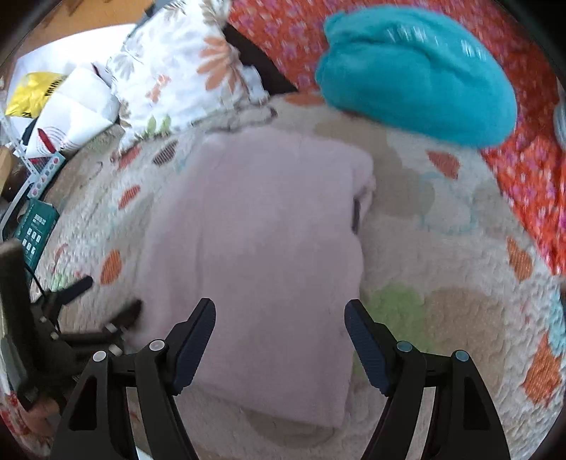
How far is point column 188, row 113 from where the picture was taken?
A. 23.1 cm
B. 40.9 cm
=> B
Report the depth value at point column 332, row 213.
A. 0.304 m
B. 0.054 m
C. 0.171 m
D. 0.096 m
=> C
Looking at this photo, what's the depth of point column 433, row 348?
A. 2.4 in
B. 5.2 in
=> B
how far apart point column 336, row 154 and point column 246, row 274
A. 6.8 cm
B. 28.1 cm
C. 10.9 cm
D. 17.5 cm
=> D
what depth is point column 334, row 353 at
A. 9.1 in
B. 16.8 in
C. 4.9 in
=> C
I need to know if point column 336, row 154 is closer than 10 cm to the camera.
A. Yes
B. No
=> B
